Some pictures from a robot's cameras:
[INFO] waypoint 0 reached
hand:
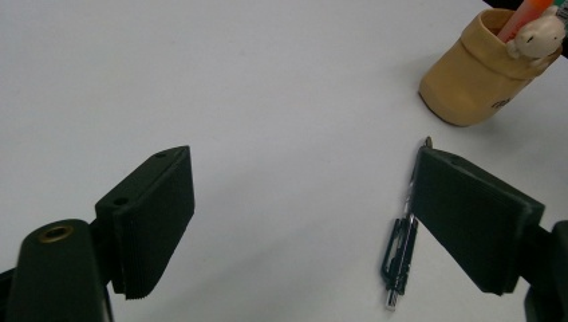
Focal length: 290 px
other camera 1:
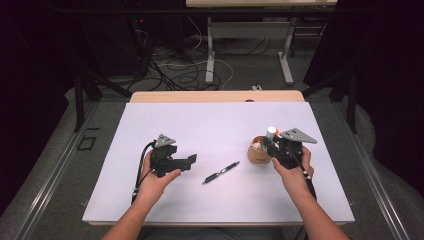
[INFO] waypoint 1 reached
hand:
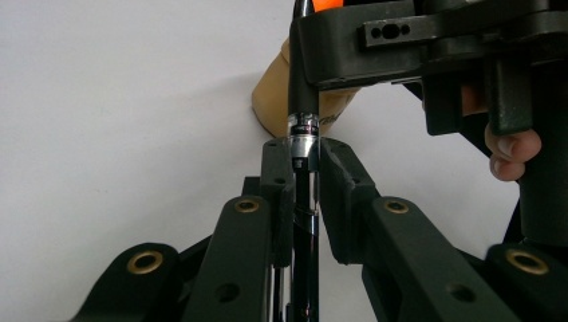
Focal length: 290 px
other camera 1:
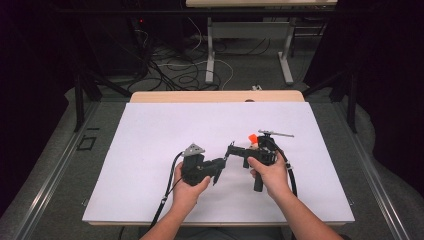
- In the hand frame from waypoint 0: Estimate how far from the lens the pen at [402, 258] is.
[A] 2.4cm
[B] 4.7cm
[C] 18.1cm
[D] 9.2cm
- C
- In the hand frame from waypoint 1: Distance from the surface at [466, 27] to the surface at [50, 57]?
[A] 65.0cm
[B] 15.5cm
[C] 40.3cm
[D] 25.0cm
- D
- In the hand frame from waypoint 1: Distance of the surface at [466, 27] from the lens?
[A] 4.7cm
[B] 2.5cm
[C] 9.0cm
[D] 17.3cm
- C
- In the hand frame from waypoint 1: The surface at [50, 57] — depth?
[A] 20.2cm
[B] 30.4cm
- A
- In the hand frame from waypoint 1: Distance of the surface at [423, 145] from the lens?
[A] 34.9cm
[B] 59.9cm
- A
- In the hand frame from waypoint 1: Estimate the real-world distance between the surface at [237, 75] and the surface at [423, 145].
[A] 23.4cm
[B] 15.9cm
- A
